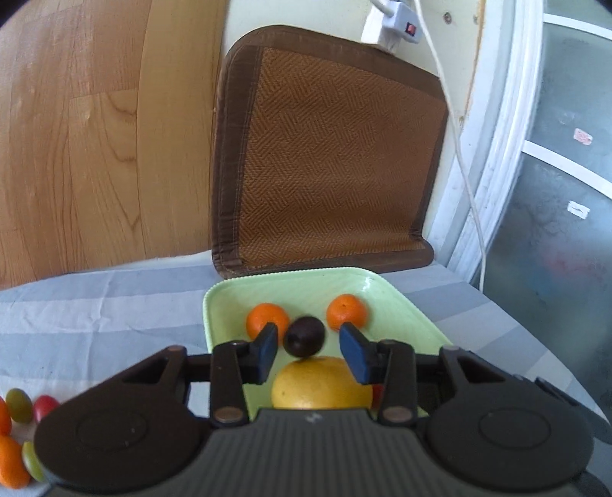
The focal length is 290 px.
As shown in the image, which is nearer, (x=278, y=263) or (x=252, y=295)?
(x=252, y=295)

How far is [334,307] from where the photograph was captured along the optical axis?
26.2 cm

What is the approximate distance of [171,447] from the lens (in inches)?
1.75

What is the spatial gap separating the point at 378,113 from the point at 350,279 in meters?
0.24

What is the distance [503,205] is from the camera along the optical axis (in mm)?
423

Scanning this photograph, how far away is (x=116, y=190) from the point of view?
0.886ft

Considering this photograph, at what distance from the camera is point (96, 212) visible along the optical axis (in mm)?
269

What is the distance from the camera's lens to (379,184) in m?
0.42

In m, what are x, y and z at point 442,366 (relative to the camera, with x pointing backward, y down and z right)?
(-0.087, 0.036, 0.044)

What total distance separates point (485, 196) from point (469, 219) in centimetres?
6.6

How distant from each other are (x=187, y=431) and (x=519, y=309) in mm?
559

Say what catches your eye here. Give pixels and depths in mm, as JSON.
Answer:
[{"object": "brown woven mat", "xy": [325, 153], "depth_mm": 355}, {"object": "striped grey cloth", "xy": [95, 306], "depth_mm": 244}, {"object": "big yellow fruit", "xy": [321, 384], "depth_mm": 150}, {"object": "dark round fruit", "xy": [305, 337], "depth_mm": 150}, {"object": "light green tray", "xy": [397, 301], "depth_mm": 258}]

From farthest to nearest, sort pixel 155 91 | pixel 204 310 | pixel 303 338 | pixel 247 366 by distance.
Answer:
pixel 155 91
pixel 204 310
pixel 303 338
pixel 247 366

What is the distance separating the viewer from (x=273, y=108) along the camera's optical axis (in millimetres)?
286

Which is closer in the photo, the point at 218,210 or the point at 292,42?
the point at 292,42

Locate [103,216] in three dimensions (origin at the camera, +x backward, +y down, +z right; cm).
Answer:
(-27.7, -5.6, -25.6)

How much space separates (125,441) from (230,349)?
0.188ft

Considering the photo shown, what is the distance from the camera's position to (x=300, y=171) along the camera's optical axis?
354 mm
